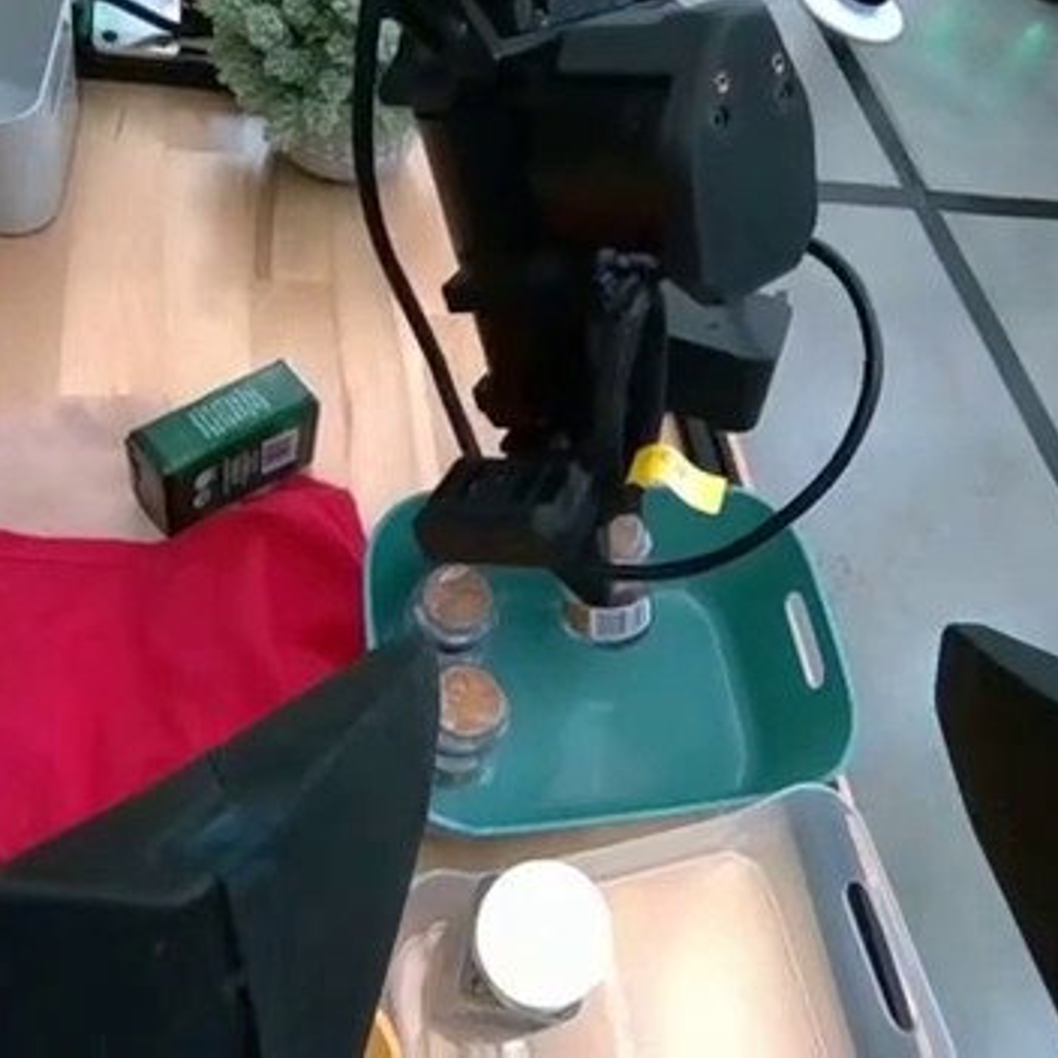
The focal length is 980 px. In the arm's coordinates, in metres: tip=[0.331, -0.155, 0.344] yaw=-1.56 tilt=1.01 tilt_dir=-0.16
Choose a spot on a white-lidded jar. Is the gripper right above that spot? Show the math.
White-lidded jar: at (539, 936)
Going straight down, the gripper lands: below the image
Error right in the image ≈ 0.037 m
Error up in the image ≈ 0.028 m
Image right, in the arm's axes = (cos(yaw), sin(yaw)) = (cos(-1.56), sin(-1.56)) = (0.011, -1.000)
Image up, in the arm's axes = (-sin(yaw), cos(yaw)) = (1.000, 0.011)
Move = error right × image right + error up × image up = 0.037 × (0.011, -1.000) + 0.028 × (1.000, 0.011) = (0.028, -0.037) m
New position = tip + move = (0.331, -0.155) + (0.028, -0.037) = (0.359, -0.192) m
Length of the move = √(0.028² + (-0.037)²) = 0.046 m
Lined up (within 0.02 m)? 0.046 ≥ 0.02, so no
